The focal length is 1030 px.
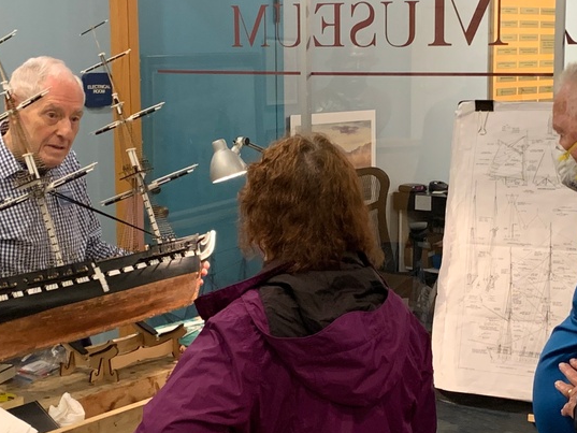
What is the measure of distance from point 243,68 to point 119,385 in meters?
1.71

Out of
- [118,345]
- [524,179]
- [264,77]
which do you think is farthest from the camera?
[264,77]

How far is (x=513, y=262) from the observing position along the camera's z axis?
3.04m

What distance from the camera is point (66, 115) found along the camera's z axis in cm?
270

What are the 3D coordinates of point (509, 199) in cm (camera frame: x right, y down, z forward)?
(67, -5, 307)

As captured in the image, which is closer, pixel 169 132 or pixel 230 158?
pixel 230 158

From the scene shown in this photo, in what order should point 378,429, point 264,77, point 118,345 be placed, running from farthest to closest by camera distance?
point 264,77
point 118,345
point 378,429

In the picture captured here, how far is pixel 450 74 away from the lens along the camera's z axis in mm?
3332

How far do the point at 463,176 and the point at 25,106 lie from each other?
4.36 feet

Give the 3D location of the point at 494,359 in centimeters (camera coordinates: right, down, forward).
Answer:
(61, 42, 303)

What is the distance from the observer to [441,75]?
335 cm

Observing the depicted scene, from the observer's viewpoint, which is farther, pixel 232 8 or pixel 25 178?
pixel 232 8

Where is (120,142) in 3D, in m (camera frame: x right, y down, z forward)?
(-0.69, -0.30, 4.25)

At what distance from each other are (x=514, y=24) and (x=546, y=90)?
0.77 ft

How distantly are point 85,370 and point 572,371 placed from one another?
1.22 meters

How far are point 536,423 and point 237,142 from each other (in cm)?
149

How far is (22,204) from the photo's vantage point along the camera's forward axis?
8.75 ft

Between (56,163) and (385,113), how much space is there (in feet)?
4.03

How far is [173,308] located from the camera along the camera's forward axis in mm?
2750

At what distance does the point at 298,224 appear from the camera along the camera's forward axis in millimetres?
1663

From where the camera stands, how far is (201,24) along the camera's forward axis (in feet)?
13.1

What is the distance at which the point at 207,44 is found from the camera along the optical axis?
3.98 meters
